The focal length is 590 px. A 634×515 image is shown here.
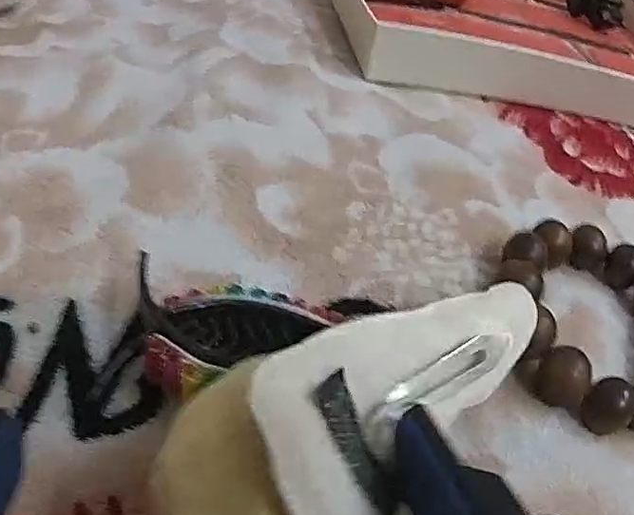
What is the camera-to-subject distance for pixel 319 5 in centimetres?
36.8

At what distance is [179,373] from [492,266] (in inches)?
5.11

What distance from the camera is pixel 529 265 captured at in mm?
203

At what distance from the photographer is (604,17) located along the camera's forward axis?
461 millimetres

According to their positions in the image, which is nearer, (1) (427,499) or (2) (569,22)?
(1) (427,499)

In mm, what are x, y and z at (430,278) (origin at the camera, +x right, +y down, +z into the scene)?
(41, 7, 209)

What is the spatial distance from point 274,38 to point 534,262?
0.192 meters

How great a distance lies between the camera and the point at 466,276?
0.699ft

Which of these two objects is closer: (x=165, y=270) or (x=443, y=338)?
(x=443, y=338)

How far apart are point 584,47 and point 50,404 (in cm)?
45.6

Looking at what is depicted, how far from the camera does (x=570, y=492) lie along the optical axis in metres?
0.155

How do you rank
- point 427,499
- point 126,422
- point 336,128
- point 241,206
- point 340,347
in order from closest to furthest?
point 427,499 < point 340,347 < point 126,422 < point 241,206 < point 336,128

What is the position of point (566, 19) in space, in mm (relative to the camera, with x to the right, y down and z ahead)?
(238, -213, 474)

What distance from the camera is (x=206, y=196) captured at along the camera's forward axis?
0.710 feet

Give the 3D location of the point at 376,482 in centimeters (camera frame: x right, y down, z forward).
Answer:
(1.3, 4.2, 10.6)

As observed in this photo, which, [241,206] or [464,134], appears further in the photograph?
[464,134]

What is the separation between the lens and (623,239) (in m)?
0.253

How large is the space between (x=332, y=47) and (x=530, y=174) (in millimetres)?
131

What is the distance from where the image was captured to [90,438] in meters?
0.141

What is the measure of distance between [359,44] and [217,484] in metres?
0.263

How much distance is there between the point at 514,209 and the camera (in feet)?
0.822

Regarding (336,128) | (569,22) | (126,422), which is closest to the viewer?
(126,422)

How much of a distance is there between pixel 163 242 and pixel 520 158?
18.4 cm
